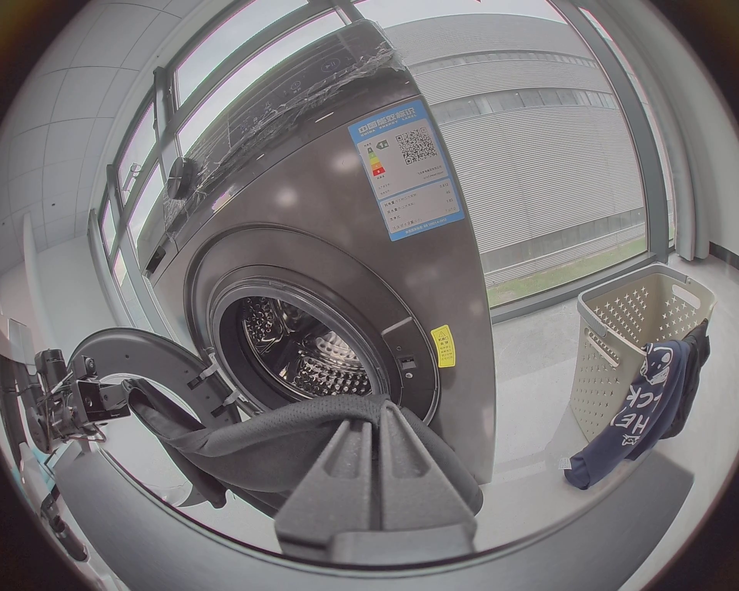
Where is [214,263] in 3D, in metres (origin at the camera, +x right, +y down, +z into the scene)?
(-0.222, -0.046, 0.240)

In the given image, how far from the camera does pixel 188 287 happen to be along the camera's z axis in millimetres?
270

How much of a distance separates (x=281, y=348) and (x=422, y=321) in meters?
0.517

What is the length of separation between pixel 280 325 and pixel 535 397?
0.884m

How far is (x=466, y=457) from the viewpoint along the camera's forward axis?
283mm

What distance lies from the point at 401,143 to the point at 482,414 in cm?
33.4

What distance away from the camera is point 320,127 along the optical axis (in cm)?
14.3

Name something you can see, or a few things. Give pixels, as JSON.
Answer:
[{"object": "ribbed grey building", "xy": [538, 153]}, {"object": "blue garment", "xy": [639, 414]}]

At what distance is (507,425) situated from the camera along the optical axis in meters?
0.457

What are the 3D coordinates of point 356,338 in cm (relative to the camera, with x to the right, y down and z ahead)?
(-1.5, 5.0, 23.0)

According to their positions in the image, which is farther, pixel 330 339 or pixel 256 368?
pixel 330 339

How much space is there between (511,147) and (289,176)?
105.8cm

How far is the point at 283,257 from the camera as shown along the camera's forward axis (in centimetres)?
21.3

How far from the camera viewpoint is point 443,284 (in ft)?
0.588

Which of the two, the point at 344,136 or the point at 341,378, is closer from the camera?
the point at 344,136

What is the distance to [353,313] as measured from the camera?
0.224 metres

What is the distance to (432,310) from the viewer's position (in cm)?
19.1

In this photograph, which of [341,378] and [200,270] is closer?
[200,270]
